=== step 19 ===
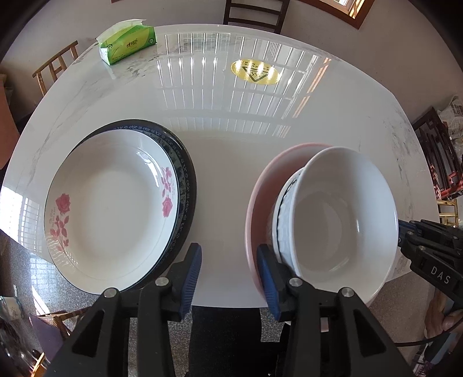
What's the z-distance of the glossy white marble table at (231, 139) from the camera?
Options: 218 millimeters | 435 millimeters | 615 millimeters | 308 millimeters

218 millimeters

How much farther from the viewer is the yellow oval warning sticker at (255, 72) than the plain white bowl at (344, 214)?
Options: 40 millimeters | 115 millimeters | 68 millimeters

115 millimeters

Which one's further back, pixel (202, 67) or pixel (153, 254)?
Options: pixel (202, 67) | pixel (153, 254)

pixel (202, 67)

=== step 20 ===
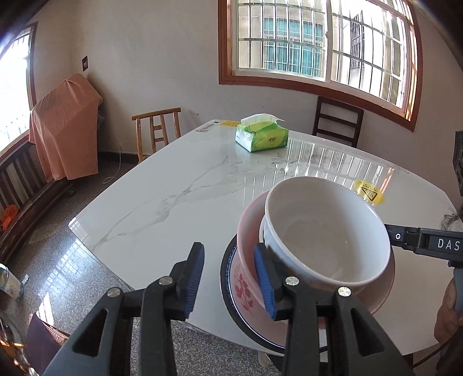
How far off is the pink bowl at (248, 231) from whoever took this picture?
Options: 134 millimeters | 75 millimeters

134 millimeters

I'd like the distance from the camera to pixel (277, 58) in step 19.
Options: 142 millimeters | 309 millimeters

309 millimeters

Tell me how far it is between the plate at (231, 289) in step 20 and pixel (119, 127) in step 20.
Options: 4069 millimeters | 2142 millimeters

2142 millimeters

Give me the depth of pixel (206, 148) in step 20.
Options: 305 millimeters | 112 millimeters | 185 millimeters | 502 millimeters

502 millimeters

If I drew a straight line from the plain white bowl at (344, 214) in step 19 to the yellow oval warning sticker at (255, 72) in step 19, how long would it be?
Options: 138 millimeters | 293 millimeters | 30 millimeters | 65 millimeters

293 millimeters

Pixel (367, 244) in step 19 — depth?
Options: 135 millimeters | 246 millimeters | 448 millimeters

135 millimeters

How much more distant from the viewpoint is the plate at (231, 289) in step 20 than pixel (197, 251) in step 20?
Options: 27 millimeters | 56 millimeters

56 millimeters

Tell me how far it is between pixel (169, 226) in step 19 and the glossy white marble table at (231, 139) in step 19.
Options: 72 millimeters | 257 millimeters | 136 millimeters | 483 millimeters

136 millimeters

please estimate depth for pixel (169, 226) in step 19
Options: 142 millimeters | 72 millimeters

142 millimeters

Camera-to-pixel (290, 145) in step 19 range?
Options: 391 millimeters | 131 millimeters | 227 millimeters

227 millimeters

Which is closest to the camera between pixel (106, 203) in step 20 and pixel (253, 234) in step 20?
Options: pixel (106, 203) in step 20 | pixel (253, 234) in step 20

pixel (253, 234) in step 20

